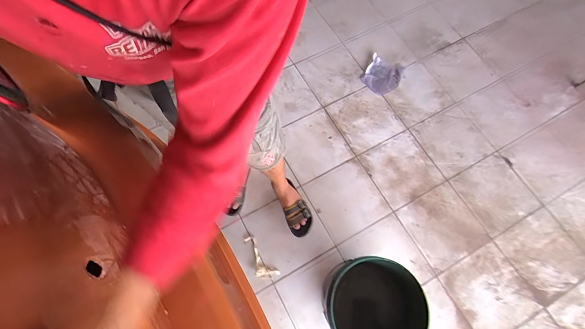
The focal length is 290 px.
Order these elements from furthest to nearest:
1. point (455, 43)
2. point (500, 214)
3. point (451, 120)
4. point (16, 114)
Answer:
point (455, 43) → point (451, 120) → point (500, 214) → point (16, 114)

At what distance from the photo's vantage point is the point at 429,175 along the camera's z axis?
1.316 meters

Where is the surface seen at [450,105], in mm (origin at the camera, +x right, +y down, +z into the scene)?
(782, -294, 1428)

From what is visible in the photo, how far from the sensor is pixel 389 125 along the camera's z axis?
1375 millimetres

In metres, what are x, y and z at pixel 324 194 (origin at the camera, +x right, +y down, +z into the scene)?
(0.144, 0.135, 1.292)

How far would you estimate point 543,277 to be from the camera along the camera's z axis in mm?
1175

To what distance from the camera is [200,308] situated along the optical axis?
0.533 m

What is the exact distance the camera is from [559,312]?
114.0 centimetres

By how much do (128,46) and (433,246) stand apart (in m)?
1.279

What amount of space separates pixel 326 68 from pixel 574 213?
1.321 m

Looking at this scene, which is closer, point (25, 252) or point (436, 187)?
point (25, 252)

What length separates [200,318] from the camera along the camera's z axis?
0.527m

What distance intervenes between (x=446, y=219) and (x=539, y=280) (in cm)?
41.3

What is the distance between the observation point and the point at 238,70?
0.811 ft

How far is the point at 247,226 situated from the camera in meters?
1.228

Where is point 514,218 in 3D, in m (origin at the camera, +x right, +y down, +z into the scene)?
(0.964, 0.237, 1.252)

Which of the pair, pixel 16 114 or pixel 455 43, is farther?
pixel 455 43

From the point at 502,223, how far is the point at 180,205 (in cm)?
139.2

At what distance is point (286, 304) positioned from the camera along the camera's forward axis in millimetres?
1136

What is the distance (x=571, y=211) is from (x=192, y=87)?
1702mm

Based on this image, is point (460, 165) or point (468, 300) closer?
point (468, 300)

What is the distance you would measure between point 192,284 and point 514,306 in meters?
1.264

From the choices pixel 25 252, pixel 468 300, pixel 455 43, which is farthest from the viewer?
pixel 455 43
